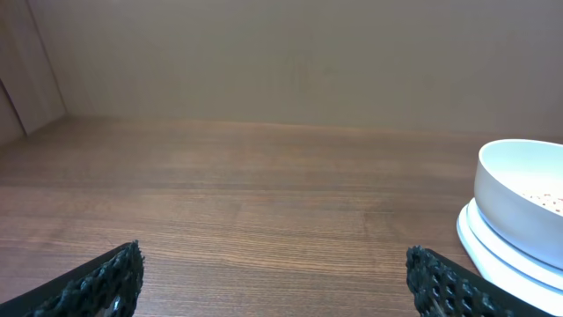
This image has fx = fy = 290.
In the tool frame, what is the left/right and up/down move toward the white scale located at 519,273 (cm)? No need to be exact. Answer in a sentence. Lining up the fingers on the white scale located at 519,273 means moving them 22 cm right and 14 cm down.
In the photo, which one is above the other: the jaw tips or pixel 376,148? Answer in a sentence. Pixel 376,148 appears above the jaw tips in the photo.
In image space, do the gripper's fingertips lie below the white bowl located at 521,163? Yes.
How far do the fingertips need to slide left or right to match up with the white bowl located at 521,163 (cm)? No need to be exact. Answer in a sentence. To line the gripper up with the white bowl located at 521,163, it needs to move 29 cm right.
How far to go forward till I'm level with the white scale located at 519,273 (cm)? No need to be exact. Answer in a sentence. Along the gripper's pointing direction, the white scale located at 519,273 lies ahead of the fingertips by 12 cm.
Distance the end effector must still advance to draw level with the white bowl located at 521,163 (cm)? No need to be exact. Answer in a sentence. The fingertips would draw level with the white bowl located at 521,163 after a forward move of 24 cm.
